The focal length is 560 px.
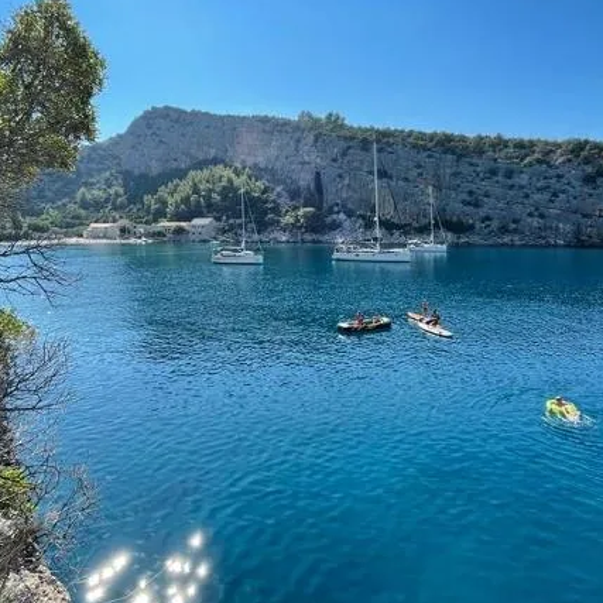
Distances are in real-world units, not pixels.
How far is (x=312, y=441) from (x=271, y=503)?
5085 mm

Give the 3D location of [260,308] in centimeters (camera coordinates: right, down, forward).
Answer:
(-384, 62, 5366)

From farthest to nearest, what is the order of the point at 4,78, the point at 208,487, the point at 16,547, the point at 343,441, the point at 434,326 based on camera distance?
1. the point at 434,326
2. the point at 343,441
3. the point at 208,487
4. the point at 4,78
5. the point at 16,547

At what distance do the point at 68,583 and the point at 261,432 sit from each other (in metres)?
10.4

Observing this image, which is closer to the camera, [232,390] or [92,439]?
[92,439]

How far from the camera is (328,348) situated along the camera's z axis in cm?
3865

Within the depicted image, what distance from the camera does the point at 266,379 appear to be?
3166cm

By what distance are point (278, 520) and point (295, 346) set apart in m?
22.0

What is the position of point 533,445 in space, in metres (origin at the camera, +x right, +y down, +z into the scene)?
(9.29, 5.75, 22.24)

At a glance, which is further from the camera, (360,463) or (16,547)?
(360,463)

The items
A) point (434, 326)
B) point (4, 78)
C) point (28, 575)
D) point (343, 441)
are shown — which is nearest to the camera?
point (28, 575)

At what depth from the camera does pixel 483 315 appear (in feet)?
158

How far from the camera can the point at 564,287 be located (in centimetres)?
6301

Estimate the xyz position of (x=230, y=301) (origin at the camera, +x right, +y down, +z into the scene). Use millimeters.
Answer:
(-7175, -59, 57878)

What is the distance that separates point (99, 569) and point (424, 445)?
12.6m

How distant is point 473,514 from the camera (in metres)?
17.6

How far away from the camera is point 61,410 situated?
2563 cm

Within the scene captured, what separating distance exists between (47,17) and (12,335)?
35.8ft

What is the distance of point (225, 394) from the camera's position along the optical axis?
2920 centimetres

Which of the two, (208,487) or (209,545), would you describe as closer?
(209,545)

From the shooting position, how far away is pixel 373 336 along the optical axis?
1622 inches

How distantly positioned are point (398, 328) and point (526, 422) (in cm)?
1956

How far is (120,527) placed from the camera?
56.9 ft
